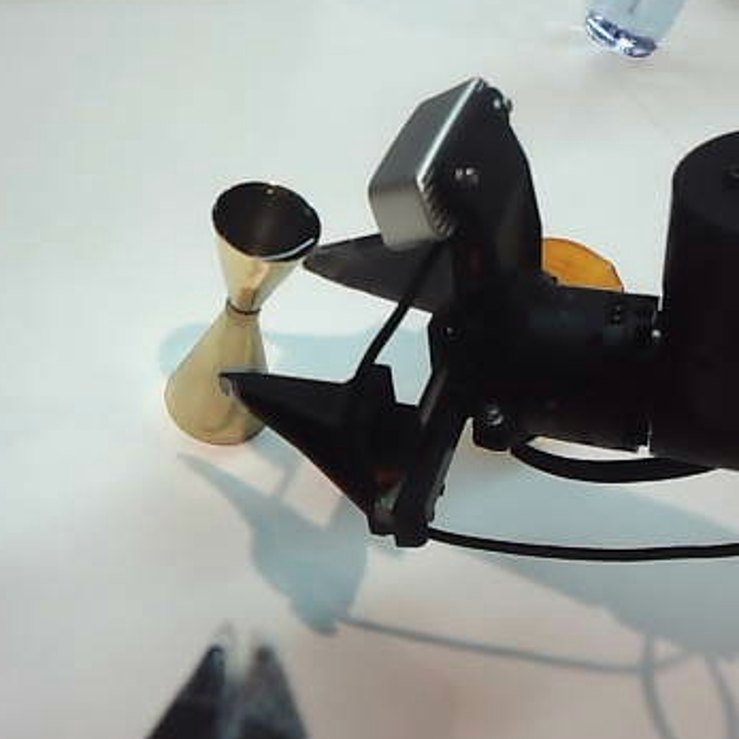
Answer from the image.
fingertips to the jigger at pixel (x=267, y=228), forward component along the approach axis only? 28.2 centimeters
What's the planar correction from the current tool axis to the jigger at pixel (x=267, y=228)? Left: 1.9 centimeters / down: 8.2 centimeters
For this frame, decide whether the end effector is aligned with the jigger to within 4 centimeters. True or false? False
